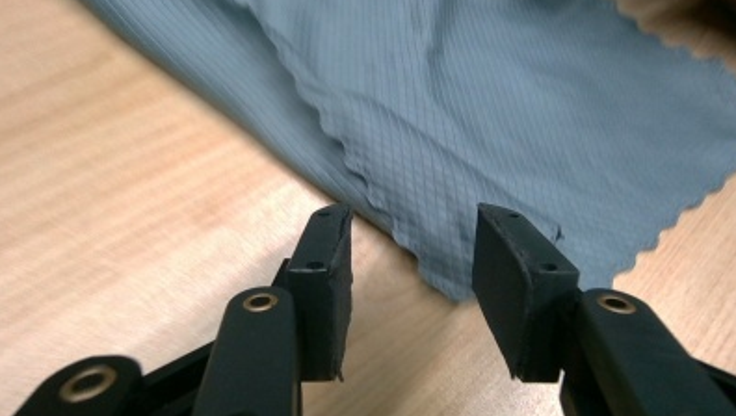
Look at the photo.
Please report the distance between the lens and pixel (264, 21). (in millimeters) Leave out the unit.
164
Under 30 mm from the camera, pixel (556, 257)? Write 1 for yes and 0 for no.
0
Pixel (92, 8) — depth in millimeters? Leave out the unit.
161
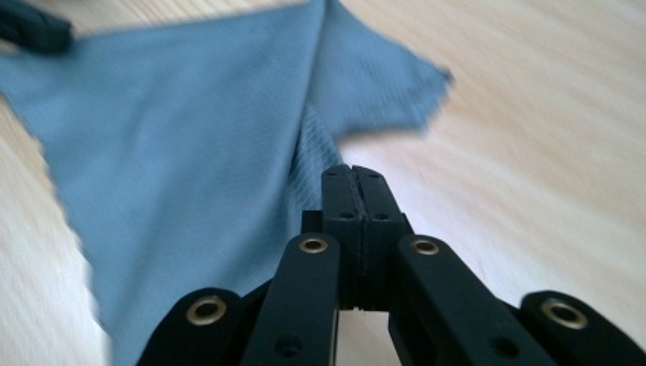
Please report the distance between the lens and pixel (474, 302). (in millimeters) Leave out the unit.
56
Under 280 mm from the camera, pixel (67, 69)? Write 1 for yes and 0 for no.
1
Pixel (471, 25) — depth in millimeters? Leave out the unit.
204
